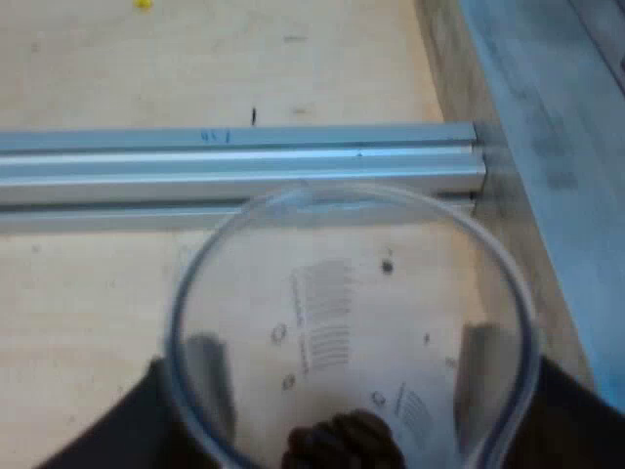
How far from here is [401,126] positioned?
0.238m

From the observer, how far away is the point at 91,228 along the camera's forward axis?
0.233 metres

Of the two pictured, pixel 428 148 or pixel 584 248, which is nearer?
pixel 584 248

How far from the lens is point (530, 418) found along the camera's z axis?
0.271 ft

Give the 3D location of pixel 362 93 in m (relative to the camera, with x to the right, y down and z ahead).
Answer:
(0.021, -0.077, 0.294)

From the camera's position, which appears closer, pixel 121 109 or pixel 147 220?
pixel 147 220

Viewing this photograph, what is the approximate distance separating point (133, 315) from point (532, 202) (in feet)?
0.460

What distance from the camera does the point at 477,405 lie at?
9.9 cm

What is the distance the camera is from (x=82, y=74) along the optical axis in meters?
0.297

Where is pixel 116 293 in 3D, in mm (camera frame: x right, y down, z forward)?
(-74, 16, 217)

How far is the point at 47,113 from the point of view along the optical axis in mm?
277

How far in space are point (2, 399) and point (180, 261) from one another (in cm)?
7.4

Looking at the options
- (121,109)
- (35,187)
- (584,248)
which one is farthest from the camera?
(121,109)

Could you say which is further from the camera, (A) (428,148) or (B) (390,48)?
(B) (390,48)

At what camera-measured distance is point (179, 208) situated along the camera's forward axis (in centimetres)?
23.3

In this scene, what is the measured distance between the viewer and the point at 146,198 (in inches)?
8.88

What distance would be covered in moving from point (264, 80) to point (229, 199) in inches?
3.75

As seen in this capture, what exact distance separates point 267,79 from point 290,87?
1.3 centimetres

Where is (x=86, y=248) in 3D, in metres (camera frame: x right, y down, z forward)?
(-0.090, 0.000, 0.230)

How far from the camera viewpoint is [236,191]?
22.5 cm

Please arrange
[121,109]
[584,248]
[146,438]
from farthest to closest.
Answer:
[121,109]
[584,248]
[146,438]

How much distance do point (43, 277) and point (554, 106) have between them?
19.6 cm
